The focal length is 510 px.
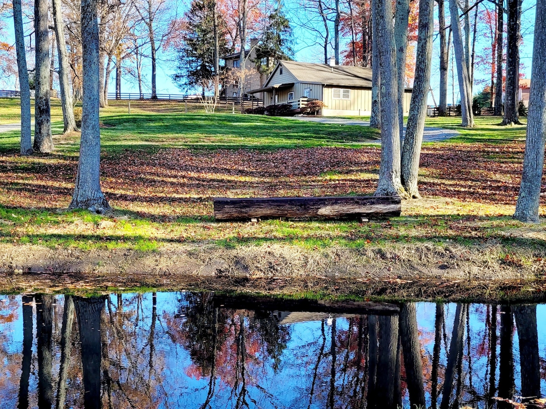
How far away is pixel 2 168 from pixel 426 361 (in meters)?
15.3

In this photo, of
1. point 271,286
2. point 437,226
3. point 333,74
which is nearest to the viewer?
point 271,286

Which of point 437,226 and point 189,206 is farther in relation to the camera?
point 189,206

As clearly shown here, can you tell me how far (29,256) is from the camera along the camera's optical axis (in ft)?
32.1

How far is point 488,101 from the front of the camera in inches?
2014

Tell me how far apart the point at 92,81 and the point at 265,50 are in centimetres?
4515

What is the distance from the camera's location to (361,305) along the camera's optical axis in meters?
7.96

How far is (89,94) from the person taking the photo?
444 inches

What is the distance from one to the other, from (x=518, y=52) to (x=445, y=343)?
23705mm

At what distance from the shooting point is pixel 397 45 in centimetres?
1316

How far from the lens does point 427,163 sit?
1844 cm

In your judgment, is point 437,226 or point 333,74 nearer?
point 437,226

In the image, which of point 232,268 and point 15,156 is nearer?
point 232,268

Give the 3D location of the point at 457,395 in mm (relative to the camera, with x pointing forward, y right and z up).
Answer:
(5180, 1862, -1926)

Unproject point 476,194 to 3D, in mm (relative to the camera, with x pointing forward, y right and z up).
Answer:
(14672, 5808, 293)

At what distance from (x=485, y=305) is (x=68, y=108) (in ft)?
66.9

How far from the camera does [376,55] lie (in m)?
22.9

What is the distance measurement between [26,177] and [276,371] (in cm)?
1290

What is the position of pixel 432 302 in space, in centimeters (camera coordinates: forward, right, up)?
(817, 255, -156)

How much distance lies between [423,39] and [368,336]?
27.7ft

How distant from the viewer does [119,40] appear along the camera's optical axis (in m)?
34.5

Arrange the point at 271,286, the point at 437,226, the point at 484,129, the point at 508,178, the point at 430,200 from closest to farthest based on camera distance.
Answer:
1. the point at 271,286
2. the point at 437,226
3. the point at 430,200
4. the point at 508,178
5. the point at 484,129

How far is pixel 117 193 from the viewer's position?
47.3 feet
